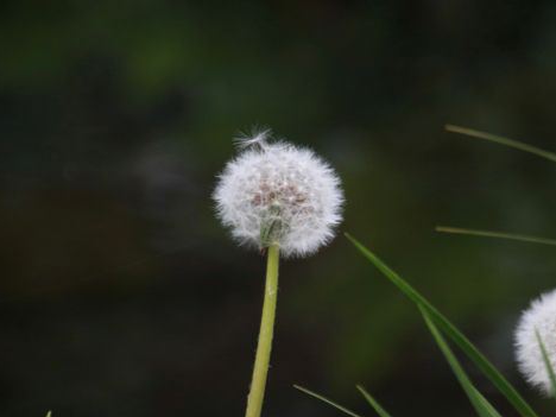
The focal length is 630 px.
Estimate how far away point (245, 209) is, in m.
0.201
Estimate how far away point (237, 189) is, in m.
0.203
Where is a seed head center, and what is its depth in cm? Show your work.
Pixel: (280, 196)
Edge pixels: (256, 193), (307, 201)
Size in pixels = sqrt((307 - 256)^2 + (201 - 193)^2) = 52 px
Actual size ≈ 1.6 cm
Depth = focal length * actual size / size in pixels = 630 * 1.6 / 52 = 19.4 cm
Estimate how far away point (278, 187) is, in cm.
19.4
